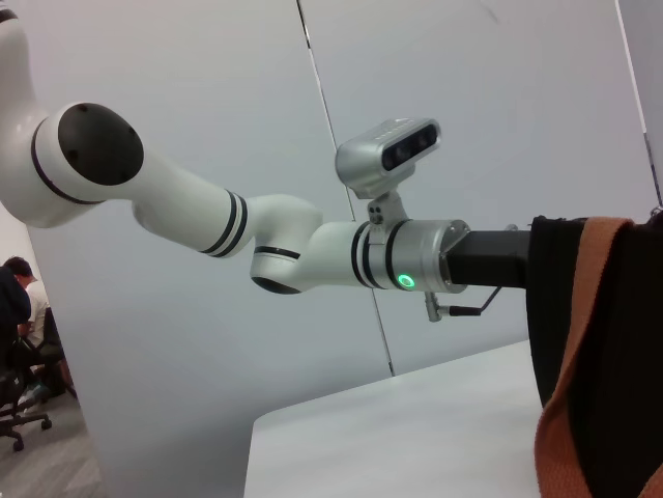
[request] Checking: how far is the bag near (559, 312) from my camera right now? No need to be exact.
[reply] 14 inches
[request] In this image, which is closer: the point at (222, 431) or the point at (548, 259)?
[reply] the point at (548, 259)
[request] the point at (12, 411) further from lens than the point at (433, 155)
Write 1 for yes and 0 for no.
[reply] 1
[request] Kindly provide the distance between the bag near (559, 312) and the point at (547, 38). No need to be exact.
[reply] 23 inches
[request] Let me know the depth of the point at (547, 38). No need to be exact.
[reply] 32 inches
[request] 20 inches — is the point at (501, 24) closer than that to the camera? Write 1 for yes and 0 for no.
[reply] 0
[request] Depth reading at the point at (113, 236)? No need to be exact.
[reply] 31 inches
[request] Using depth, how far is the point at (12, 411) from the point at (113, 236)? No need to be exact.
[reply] 133 inches
